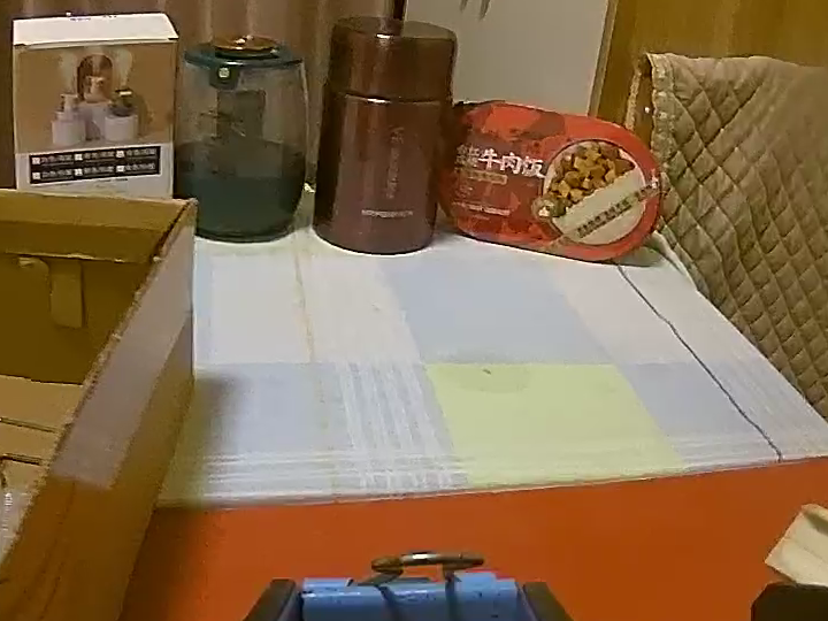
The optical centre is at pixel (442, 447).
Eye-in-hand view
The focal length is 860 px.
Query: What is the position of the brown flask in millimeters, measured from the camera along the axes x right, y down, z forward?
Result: (-21, -212, 692)
